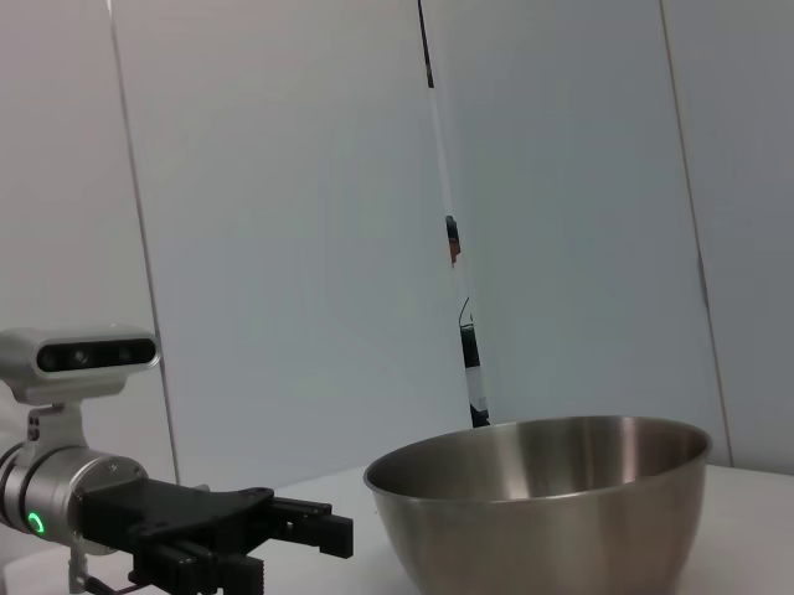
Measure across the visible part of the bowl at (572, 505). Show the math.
True span ≈ 18.2 cm
Edges: (377, 505), (700, 505)
Span in the image = 700 - 377 = 323 px
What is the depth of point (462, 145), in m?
1.02
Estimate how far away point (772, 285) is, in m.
0.67
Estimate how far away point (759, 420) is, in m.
0.70
